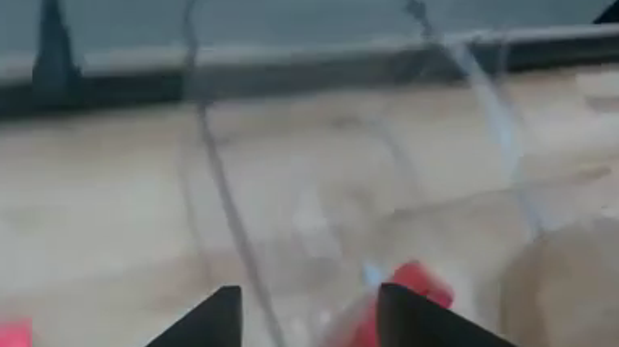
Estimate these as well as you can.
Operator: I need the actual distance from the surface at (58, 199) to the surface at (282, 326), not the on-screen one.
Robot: It's about 134 mm.
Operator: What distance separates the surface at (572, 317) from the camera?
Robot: 293 mm, roughly.
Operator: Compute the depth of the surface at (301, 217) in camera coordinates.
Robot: Close to 307 mm.
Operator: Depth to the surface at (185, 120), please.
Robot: It's about 316 mm away.
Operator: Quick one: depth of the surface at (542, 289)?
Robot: I'd estimate 297 mm.
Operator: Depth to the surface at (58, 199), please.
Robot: 264 mm.
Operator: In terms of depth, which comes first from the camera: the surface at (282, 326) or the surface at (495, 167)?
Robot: Closer: the surface at (282, 326)
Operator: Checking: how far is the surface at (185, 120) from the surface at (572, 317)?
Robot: I get 248 mm.
